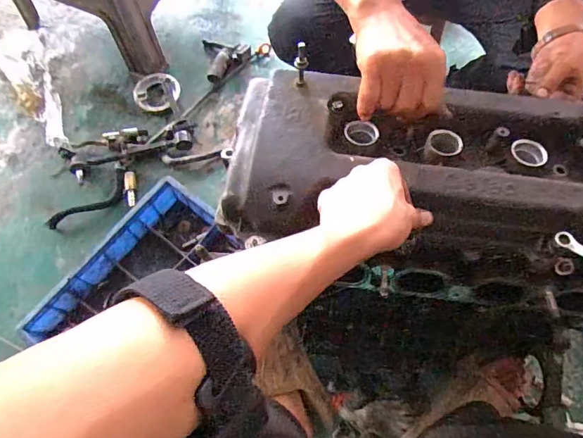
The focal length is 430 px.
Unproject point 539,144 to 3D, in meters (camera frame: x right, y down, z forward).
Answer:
(0.260, -0.079, 0.441)

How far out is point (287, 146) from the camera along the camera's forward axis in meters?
0.42

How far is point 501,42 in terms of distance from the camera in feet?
2.64

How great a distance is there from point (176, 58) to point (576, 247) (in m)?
1.14

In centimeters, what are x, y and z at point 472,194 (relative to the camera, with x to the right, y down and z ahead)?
(17.5, -2.3, 40.8)

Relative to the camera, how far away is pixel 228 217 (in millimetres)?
442

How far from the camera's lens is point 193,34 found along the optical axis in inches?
50.39

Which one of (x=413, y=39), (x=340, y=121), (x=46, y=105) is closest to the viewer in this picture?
(x=413, y=39)

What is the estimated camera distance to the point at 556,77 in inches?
20.82

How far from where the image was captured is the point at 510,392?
0.64 m

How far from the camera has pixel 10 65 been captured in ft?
4.16

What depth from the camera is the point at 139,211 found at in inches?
39.25

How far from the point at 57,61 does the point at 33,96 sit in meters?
0.12

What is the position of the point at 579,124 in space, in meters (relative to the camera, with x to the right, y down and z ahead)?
(0.299, -0.098, 0.433)

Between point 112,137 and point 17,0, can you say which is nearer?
point 112,137

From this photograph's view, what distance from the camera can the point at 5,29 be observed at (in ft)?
4.27

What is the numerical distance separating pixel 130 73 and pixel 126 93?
0.207 ft

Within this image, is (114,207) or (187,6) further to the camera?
(187,6)

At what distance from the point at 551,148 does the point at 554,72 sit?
0.496ft

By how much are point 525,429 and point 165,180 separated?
0.83 m

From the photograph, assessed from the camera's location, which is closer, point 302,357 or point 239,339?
point 239,339

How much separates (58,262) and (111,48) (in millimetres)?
630

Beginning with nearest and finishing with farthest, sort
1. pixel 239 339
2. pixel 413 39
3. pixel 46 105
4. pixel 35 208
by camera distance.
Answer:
pixel 239 339
pixel 413 39
pixel 35 208
pixel 46 105
